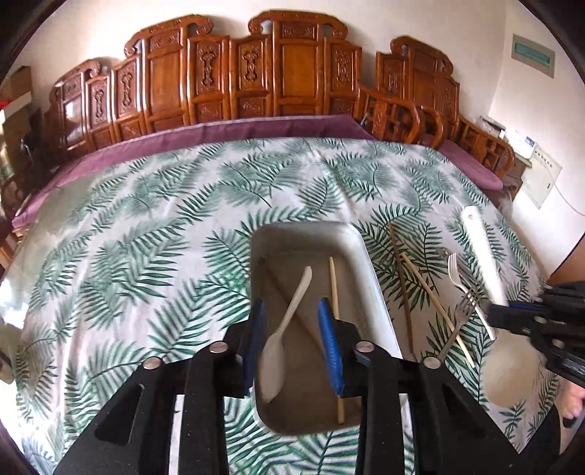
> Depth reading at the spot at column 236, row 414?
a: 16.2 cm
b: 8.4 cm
a
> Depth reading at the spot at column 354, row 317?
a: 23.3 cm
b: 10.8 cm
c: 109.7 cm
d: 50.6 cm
a
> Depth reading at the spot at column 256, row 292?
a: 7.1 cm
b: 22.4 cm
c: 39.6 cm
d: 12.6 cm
b
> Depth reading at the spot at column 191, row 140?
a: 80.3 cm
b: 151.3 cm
a
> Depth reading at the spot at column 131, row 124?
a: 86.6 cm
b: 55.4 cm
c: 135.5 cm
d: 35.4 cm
a
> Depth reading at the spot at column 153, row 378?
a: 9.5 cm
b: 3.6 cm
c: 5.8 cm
c
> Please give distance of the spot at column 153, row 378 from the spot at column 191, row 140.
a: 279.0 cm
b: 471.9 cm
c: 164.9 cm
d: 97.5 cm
d
